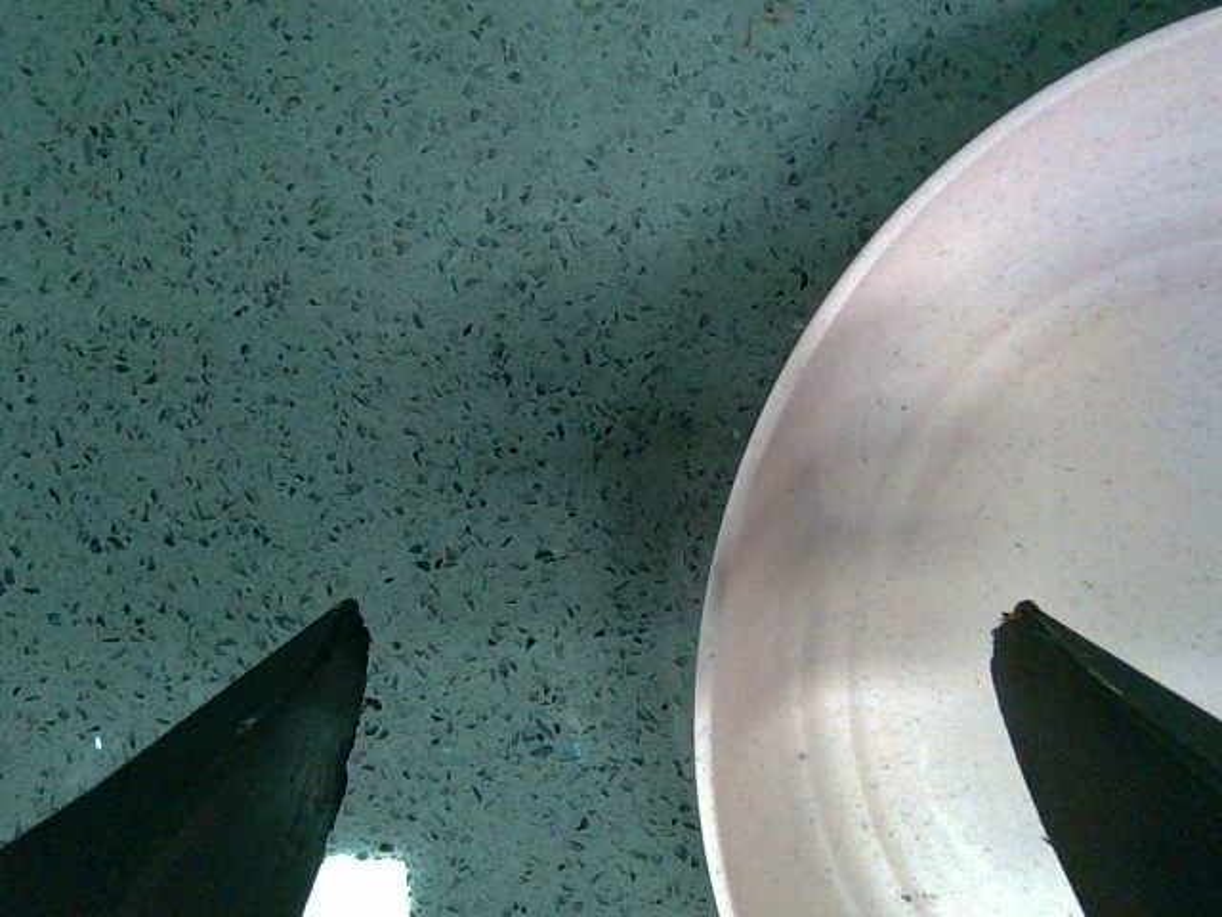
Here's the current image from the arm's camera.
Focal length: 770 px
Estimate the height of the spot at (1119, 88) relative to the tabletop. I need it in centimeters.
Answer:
2.7 centimeters
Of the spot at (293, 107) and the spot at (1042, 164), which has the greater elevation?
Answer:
the spot at (1042, 164)
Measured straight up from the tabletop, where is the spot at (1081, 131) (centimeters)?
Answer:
2.4 centimeters
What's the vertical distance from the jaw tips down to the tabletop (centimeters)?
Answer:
3.9 centimeters
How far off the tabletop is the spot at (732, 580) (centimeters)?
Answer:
2.7 centimeters
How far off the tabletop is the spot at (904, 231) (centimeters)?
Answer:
2.9 centimeters
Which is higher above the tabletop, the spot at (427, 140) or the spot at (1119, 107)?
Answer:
the spot at (1119, 107)
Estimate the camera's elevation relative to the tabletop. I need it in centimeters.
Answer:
14.2 centimeters
